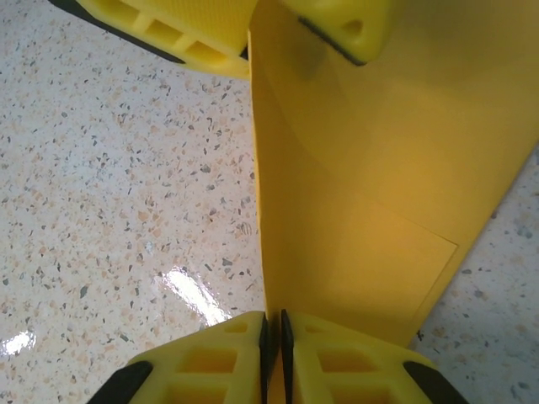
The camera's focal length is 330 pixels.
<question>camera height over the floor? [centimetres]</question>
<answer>10.9 cm.</answer>
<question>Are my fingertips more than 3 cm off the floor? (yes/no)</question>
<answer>No.</answer>
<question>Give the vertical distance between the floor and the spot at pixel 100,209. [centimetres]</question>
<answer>0.0 cm.</answer>
